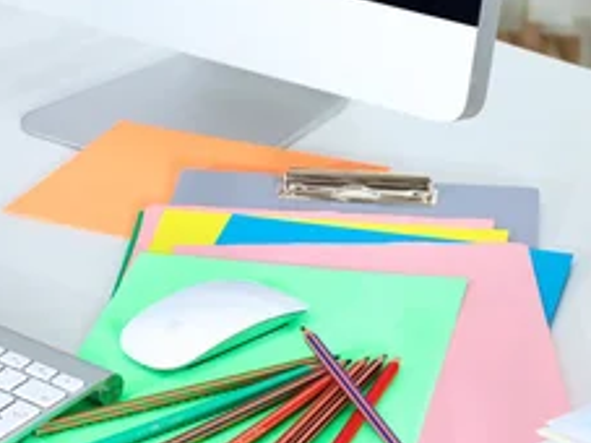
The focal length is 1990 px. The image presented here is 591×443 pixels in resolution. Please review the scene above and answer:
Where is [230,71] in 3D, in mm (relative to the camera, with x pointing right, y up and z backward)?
(-51, 117, -1568)

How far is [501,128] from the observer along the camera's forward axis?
146cm

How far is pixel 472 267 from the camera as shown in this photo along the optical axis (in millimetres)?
1241

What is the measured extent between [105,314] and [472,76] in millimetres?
270

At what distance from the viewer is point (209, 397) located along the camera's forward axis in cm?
109

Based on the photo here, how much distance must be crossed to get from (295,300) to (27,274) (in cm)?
20

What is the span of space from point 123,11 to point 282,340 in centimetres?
35

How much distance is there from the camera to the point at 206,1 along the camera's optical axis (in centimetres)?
135

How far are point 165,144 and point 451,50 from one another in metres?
0.28

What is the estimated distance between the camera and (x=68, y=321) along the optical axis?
1210 mm

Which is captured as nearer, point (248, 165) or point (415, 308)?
point (415, 308)

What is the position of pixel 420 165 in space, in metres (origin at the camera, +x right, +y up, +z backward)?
(0.09, 0.04, -1.41)

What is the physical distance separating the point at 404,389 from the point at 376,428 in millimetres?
58

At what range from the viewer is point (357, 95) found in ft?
4.21

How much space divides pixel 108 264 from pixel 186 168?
141mm

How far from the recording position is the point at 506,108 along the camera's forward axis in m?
1.50

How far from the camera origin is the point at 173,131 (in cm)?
146

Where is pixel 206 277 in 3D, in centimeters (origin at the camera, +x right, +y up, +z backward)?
(-5, -3, -123)

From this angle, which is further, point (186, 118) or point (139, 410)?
point (186, 118)

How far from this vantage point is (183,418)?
1070 mm

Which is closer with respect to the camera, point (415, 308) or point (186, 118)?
point (415, 308)
